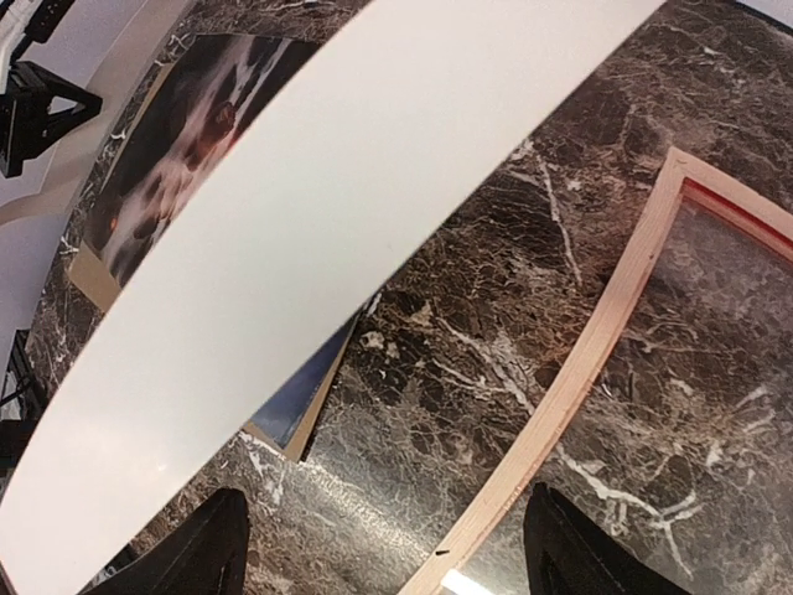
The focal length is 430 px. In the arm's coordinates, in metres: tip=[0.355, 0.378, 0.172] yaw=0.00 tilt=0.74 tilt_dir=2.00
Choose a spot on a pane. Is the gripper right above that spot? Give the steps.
Pane: pixel (673, 458)
Where the gripper would land: (482, 439)
Offset right in the image ≈ 0.114 m
Offset up in the image ≈ -0.018 m
Image right, in the arm's axes = (cos(yaw), sin(yaw)) = (cos(0.00), sin(0.00)) = (1.000, 0.000)
Image up, in the arm's axes = (-sin(yaw), cos(yaw)) = (0.000, 1.000)
Move = offset right × image right + offset up × image up = 0.114 × (1.000, 0.000) + (-0.018) × (0.000, 1.000) = (0.114, -0.018) m
Goal = tip + move = (0.355, 0.378) + (0.114, -0.018) = (0.469, 0.360) m
Length of the move = √(0.114² + (-0.018)²) = 0.115 m
Lined up (within 0.02 m)? 0.115 ≥ 0.02, so no
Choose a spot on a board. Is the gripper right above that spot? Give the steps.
Board: pixel (409, 108)
Where the gripper would land: (482, 439)
Offset right in the image ≈ 0.019 m (measured in the arm's xy plane; from this camera angle, the point appears left of the landing spot)
Offset up in the image ≈ 0.079 m
Image right, in the arm's axes = (cos(yaw), sin(yaw)) = (cos(0.00), sin(0.00)) = (1.000, 0.000)
Image up, in the arm's axes = (-sin(yaw), cos(yaw)) = (0.000, 1.000)
Move = offset right × image right + offset up × image up = 0.019 × (1.000, 0.000) + 0.079 × (0.000, 1.000) = (0.019, 0.079) m
Goal = tip + move = (0.355, 0.378) + (0.019, 0.079) = (0.374, 0.457) m
Length of the move = √(0.019² + 0.079²) = 0.081 m
Lined up (within 0.02 m)? 0.081 ≥ 0.02, so no
